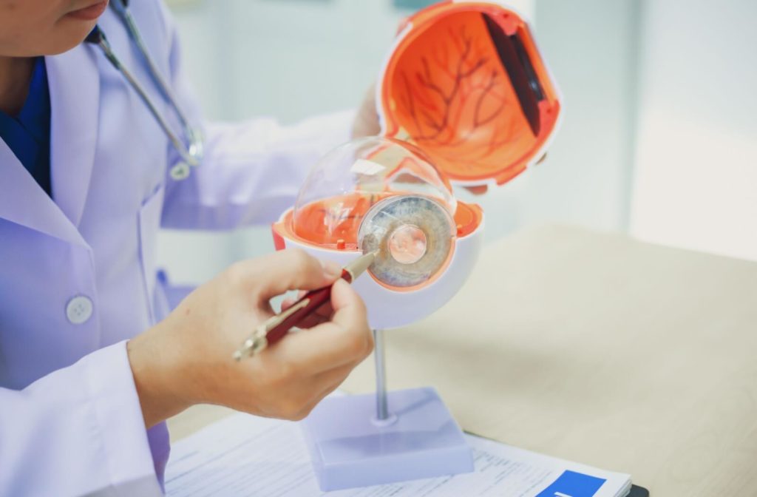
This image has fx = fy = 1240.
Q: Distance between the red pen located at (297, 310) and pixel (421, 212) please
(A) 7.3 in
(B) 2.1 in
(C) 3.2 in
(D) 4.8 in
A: (D) 4.8 in
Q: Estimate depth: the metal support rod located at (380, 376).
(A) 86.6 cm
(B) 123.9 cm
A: (A) 86.6 cm
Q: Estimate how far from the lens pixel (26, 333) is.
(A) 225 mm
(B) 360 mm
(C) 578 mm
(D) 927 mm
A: (D) 927 mm
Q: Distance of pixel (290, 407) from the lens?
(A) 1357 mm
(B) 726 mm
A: (B) 726 mm
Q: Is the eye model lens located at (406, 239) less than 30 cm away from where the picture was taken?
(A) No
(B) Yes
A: (A) No
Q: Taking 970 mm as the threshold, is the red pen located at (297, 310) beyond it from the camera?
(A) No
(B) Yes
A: (A) No
